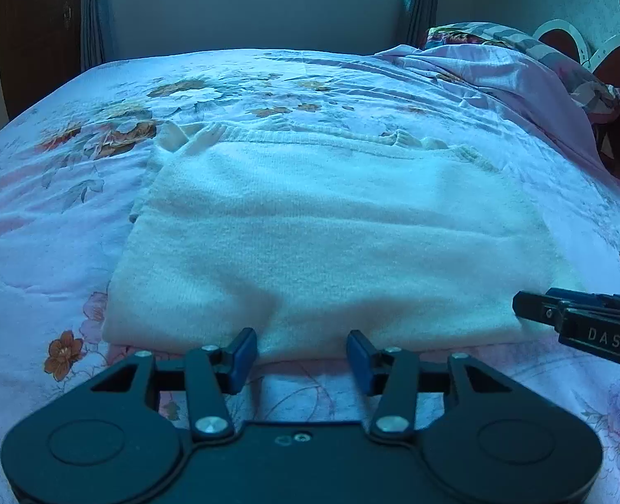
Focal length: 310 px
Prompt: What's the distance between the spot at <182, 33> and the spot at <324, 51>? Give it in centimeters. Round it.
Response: It comes to 85 centimeters.

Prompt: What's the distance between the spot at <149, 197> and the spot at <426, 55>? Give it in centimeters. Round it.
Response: It comes to 103 centimeters.

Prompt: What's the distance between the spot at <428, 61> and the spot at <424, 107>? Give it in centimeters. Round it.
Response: It comes to 47 centimeters.

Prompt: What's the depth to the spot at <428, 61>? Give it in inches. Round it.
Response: It's roughly 32 inches from the lens.

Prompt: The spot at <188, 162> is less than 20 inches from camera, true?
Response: yep

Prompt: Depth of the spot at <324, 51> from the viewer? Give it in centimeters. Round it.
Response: Looks like 155 centimeters.

